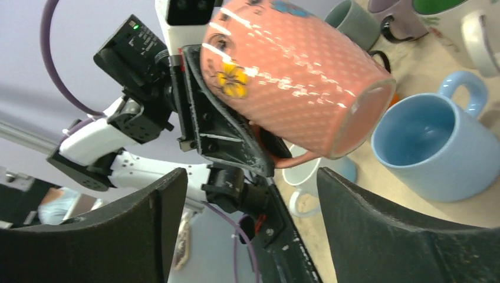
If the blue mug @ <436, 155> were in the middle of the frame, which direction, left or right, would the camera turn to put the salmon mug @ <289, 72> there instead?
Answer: left
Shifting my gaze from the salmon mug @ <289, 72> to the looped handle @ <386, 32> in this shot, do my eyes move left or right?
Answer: right
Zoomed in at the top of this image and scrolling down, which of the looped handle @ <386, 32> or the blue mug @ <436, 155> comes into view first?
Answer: the looped handle
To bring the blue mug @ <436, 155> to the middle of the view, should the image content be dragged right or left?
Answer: left
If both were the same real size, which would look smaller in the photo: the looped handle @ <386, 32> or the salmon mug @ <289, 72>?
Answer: the looped handle
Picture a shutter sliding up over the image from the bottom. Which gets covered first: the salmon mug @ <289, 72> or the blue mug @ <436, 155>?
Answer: the blue mug
